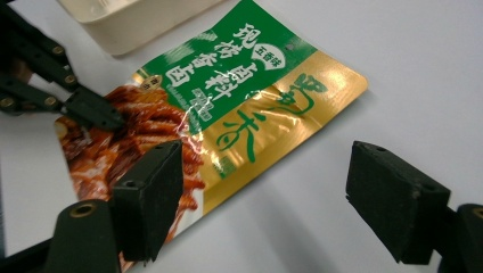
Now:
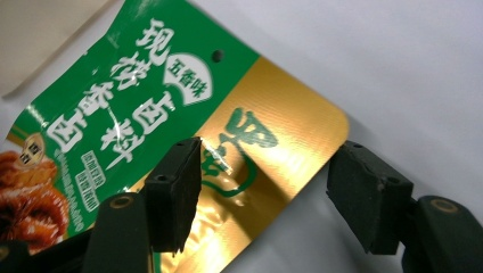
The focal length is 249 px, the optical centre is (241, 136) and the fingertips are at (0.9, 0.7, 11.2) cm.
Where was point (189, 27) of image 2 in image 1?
[271, 30]
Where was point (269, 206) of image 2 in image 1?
[321, 119]
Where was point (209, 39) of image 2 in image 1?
[284, 37]
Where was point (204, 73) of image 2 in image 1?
[280, 55]
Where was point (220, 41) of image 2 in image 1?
[291, 39]
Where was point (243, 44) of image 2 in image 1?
[307, 43]
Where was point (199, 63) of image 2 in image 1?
[277, 49]
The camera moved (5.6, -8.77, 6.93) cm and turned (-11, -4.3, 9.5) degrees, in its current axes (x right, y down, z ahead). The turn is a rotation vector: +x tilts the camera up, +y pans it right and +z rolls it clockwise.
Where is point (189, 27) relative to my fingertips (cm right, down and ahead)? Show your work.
Same point in image 1: (271, 30)
Lens distortion: small
With the camera's turn undone = (271, 30) rotated by (11, 4.3, -9.5) degrees = (270, -39)
Shift in x = 270 − 189 = 81 px
Pixels from centre = 270 − 241 = 29 px
Depth = (focal length × move right − pixels from centre × move ahead) ÷ shift = (249 × 5.6 − 29 × 6.93) ÷ 81 = (1394.4 − 200.97) ÷ 81 = 1193.43 ÷ 81 = 14.7 cm
Right of the camera = (x − centre x) × depth ÷ focal length = (189 − 241) × 14.7 ÷ 249 = -3.1 cm
Down from the camera = (y − centre y) × depth ÷ focal length = (27 − 136) × 14.7 ÷ 249 = -6.4 cm
Offset = (right, down, depth) − fingertips = (-3.1, -6.4, 14.7) − (0.9, 0.7, 11.2) = (-4.0, -7.1, 3.5) cm
Between the fingers? no
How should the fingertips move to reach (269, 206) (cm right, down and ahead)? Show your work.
Same point in image 1: (321, 119)
Lens distortion: small
With the camera's turn undone = (321, 119) rotated by (11, 4.3, -9.5) degrees = (337, 53)
Shift in y = 53 − 206 = -153 px
Pixels from centre = 53 − 136 = -83 px
Depth = (focal length × move down − pixels from centre × move ahead) ÷ shift = (249 × (-8.77) − (-83) × 6.93) ÷ (-153) = (-2183.73 − (-575.19)) ÷ (-153) = -1608.54 ÷ (-153) = 10.5 cm
Right of the camera = (x − centre x) × depth ÷ focal length = (269 − 241) × 10.5 ÷ 249 = 1.2 cm
Down from the camera = (y − centre y) × depth ÷ focal length = (206 − 136) × 10.5 ÷ 249 = 3.0 cm
Offset = (right, down, depth) − fingertips = (1.2, 3.0, 10.5) − (0.9, 0.7, 11.2) = (0.3, 2.3, -0.7) cm
Between the fingers? no
